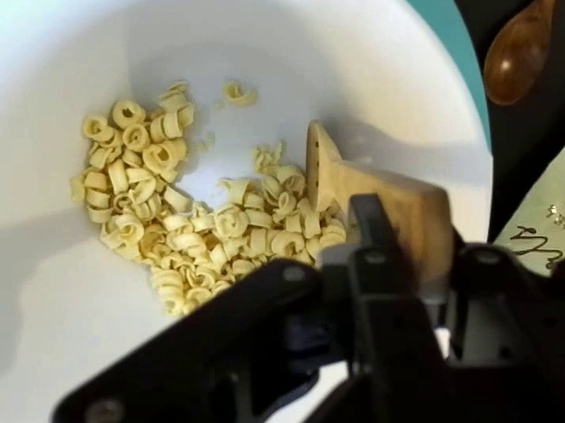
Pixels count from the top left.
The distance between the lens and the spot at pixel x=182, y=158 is 40.1 centimeters.
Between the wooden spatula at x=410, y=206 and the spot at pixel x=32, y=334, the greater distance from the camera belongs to the spot at pixel x=32, y=334.
